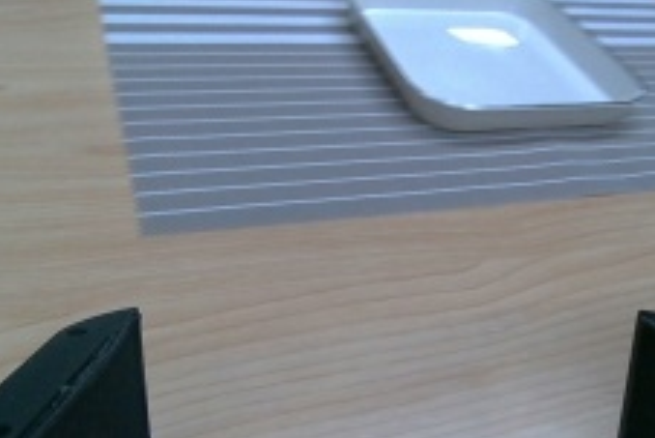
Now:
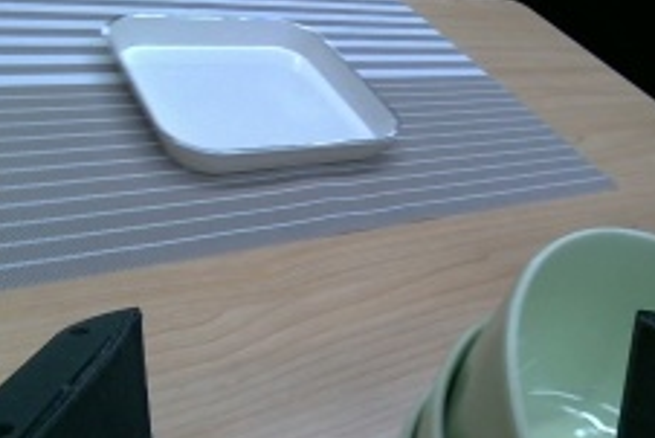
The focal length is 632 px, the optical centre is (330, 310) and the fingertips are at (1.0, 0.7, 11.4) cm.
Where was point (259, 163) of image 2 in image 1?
[500, 123]
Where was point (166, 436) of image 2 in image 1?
[438, 373]
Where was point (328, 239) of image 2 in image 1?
[573, 201]
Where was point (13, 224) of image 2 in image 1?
[279, 166]
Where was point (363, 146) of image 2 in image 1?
[606, 110]
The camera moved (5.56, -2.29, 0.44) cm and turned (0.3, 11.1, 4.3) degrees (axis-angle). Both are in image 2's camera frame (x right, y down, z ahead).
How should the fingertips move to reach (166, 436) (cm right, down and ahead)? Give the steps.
In image 1: (438, 373)
Lens distortion: small
Without the rotation = (438, 373) rotated by (-0.3, -11.1, -4.3) degrees = (319, 372)
Shift in x = 319 - 166 = 153 px
Pixels from centre = 319 - 330 = -11 px
Depth = (focal length * move right - pixels from centre * move ahead) / shift = (632 * 5.56 - (-11) * 0.44) / 153 = (3513.92 - (-4.84)) / 153 = 3518.76 / 153 = 23.0 cm
Right of the camera = (x - centre x) * depth / focal length = (166 - 330) * 23.0 / 632 = -6.0 cm
Down from the camera = (y - centre y) * depth / focal length = (436 - 310) * 23.0 / 632 = 4.6 cm
From the fingertips = (right, down, depth) - fingertips = (-6.0, 4.6, 23.0) - (1.0, 0.7, 11.4) = (-7.0, 3.9, 11.6) cm
Between the fingers? no
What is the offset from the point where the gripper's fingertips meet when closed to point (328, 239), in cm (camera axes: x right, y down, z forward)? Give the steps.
In image 1: (573, 201)
Lens distortion: small
Without the rotation = (573, 201) rotated by (-0.3, -11.1, -4.3) degrees = (433, 197)
Shift in x = 433 - 328 = 105 px
Pixels from centre = 433 - 330 = 103 px
Depth = (focal length * move right - pixels from centre * move ahead) / shift = (632 * 5.56 - 103 * 0.44) / 105 = (3513.92 - 45.32) / 105 = 3468.6 / 105 = 33.0 cm
Right of the camera = (x - centre x) * depth / focal length = (328 - 330) * 33.0 / 632 = -0.1 cm
Down from the camera = (y - centre y) * depth / focal length = (239 - 310) * 33.0 / 632 = -3.7 cm
From the fingertips = (right, down, depth) - fingertips = (-0.1, -3.7, 33.0) - (1.0, 0.7, 11.4) = (-1.1, -4.4, 21.6) cm
Between the fingers? no
